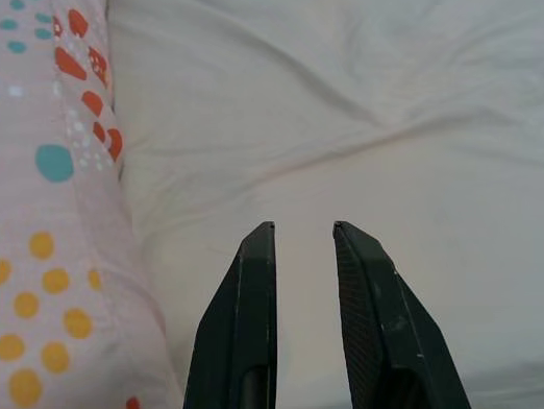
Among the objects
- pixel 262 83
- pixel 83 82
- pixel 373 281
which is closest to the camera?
pixel 373 281

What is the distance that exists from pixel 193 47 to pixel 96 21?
0.073 meters

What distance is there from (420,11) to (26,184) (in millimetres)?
296

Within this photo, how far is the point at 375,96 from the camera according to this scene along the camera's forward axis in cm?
28.7

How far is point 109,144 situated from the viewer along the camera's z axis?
0.804 ft

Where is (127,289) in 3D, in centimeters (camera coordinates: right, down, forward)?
(-6.7, 4.0, 19.8)

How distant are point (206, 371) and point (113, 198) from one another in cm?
17.2

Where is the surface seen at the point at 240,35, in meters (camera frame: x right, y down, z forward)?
(-0.025, -0.133, 0.326)

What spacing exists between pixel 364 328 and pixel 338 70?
0.253 m

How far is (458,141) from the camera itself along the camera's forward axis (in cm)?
26.6

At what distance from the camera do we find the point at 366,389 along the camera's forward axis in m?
0.077

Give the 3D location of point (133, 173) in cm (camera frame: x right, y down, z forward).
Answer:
(-9.2, -2.0, 27.7)

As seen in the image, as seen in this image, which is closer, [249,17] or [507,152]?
[507,152]

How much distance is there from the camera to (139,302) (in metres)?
0.202

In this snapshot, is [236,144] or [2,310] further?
[236,144]

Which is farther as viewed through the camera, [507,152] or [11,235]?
[507,152]

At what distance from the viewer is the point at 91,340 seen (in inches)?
6.85

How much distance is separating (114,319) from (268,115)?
16.7 centimetres

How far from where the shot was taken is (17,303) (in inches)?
6.61

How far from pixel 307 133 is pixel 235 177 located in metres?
0.057

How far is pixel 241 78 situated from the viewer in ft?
1.004

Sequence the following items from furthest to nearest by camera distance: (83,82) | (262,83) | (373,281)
(262,83)
(83,82)
(373,281)

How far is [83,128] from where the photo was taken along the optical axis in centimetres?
22.2
